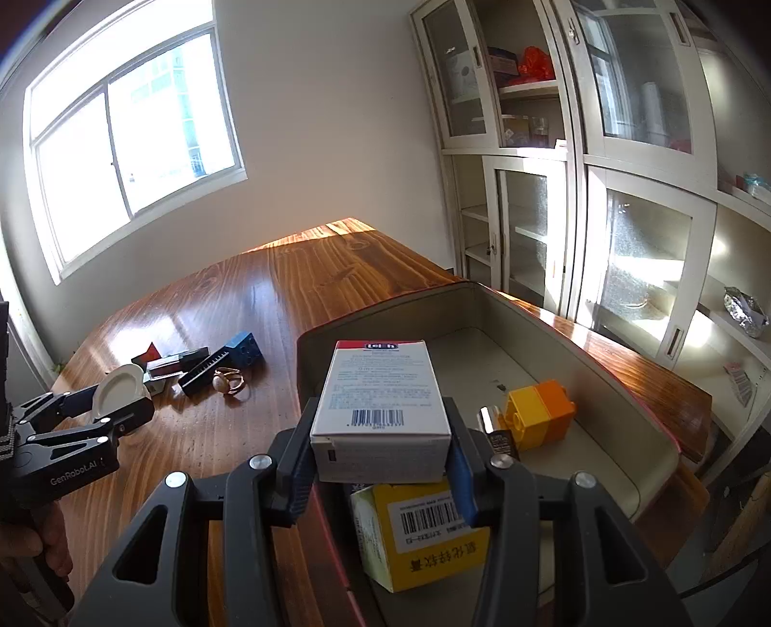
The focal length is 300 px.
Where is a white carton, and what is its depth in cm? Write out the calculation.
Position in the image: (381, 386)
Endpoints: (316, 412), (446, 413)
Size in the image = sqrt((446 - 316)^2 + (413 - 412)^2) = 130 px
Real size ≈ 4.5 cm
Distance = focal length * real size / size in the image = 300 * 4.5 / 130 = 10.4 cm
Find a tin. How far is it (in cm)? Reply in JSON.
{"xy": [590, 378], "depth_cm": 16.2}
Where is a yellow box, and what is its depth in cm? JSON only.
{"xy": [424, 531], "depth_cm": 9.5}
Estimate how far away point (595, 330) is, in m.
0.86
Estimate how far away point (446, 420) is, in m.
0.10
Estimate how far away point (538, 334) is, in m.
0.21
